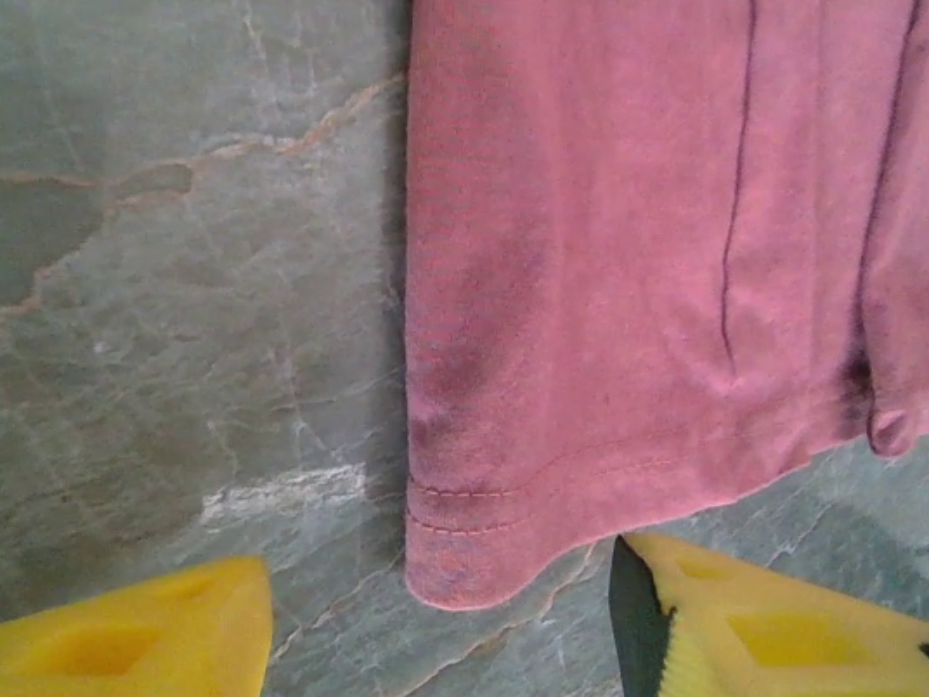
How far left/right must the TCP travel to sit in line with the maroon cloth at column 702, row 117? Use a full sentence.
=> Measured sideways from the fingers, the position of the maroon cloth at column 702, row 117 is 5.5 cm to the right.
How far forward must the end effector still travel before its fingertips come level with the maroon cloth at column 702, row 117? Use a full sentence.
=> The forward distance from the fingertips along the gripper's pointing direction to the maroon cloth at column 702, row 117 is 8.0 cm.
Should the gripper go up or down in the onboard camera view so it's aimed squarely at the maroon cloth at column 702, row 117? Use a full sentence.
=> In my own camera frame, to point at the maroon cloth at column 702, row 117 I have to go up.
